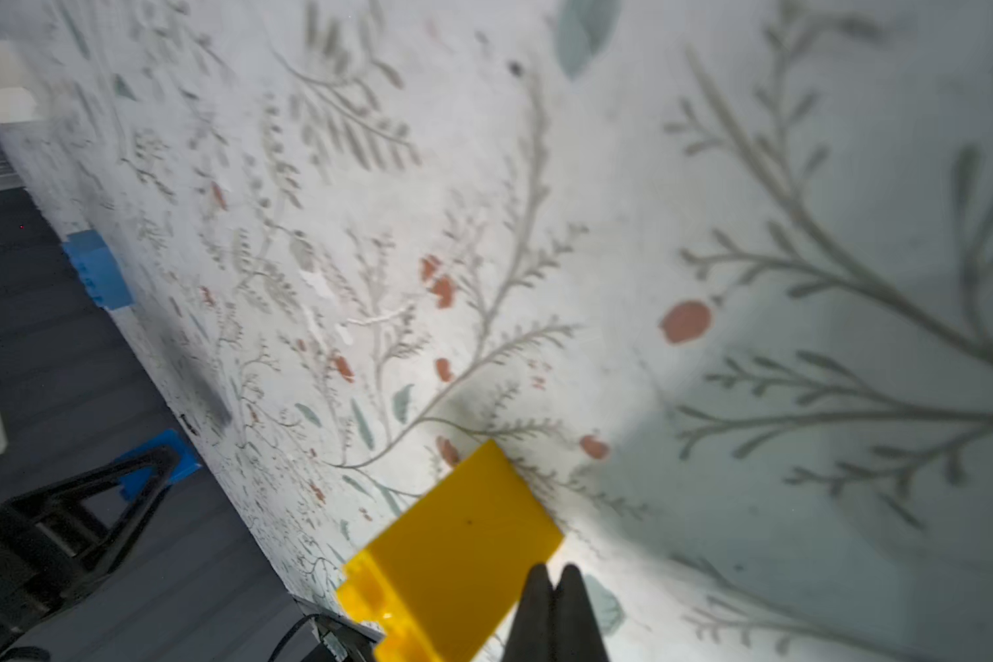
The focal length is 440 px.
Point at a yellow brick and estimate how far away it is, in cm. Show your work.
Location: (453, 558)
Opposite edges: (401, 515), (499, 626)
Size in pixels = √((499 - 401)² + (626 - 515)²) = 148 px
Real size ≈ 3.1 cm
Distance = focal length × real size / size in pixels = 440 × 3.1 / 148 = 9.2 cm
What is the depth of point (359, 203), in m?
0.112
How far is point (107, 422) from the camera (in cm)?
64.0
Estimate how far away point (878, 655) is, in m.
0.071
